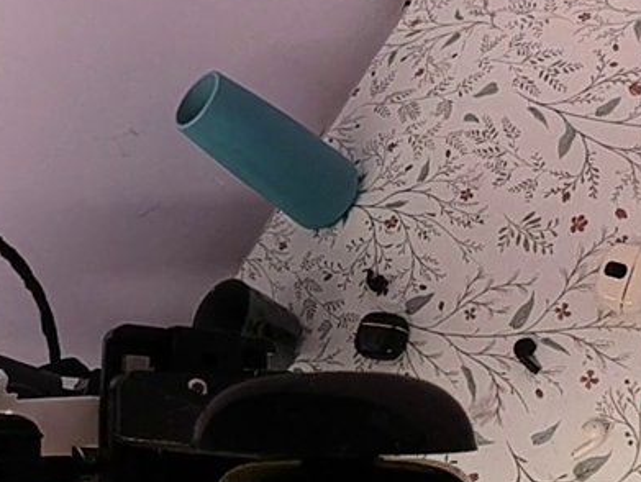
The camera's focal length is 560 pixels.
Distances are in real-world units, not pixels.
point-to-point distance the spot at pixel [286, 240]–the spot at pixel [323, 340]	16.8 cm.
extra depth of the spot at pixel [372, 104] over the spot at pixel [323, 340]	13.1 cm.
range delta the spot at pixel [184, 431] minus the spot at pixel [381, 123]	-54.7 cm.
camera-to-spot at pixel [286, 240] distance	70.5 cm.
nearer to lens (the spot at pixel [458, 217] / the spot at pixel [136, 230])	The spot at pixel [458, 217].
